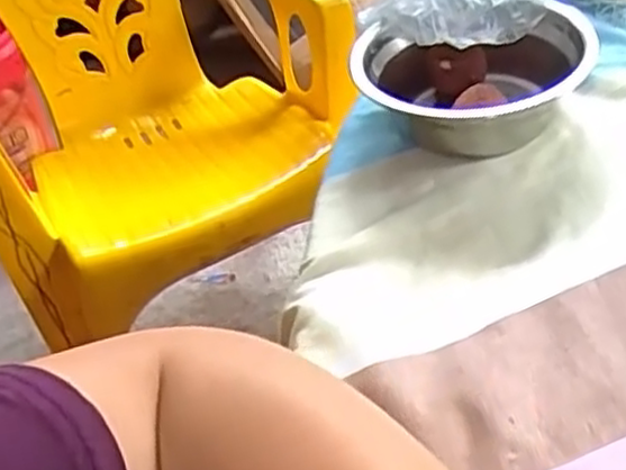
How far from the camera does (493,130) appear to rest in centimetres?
41.5

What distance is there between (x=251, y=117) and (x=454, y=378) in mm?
1053

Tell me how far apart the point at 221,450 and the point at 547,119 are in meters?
0.277

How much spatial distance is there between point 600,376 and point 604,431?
23mm

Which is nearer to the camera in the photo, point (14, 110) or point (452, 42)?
point (452, 42)

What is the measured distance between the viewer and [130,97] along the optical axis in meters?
1.437

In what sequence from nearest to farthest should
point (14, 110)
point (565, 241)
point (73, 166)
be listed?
point (565, 241) → point (73, 166) → point (14, 110)

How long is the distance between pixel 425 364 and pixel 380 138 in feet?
0.580

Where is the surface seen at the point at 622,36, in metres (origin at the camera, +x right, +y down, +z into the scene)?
(0.205, -0.132, 0.508)

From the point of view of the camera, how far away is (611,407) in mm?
301

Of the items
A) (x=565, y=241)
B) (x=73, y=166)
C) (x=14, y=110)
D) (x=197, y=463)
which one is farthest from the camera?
(x=14, y=110)

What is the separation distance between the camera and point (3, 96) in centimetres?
186.7

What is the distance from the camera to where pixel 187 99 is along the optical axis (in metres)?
1.442

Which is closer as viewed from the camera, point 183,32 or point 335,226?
point 335,226

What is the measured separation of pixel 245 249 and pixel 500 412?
0.861 m

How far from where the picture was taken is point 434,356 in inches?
13.41

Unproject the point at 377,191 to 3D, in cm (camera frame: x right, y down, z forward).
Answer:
(3.6, -2.4, 43.7)

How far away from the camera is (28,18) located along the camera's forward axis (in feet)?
4.516

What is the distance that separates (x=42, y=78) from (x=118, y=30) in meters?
0.165

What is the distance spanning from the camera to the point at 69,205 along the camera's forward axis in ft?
4.238

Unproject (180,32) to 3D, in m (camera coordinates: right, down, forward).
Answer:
(-0.242, -0.374, 1.480)

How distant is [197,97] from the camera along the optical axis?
142.7cm

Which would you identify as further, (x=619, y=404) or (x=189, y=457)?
(x=619, y=404)
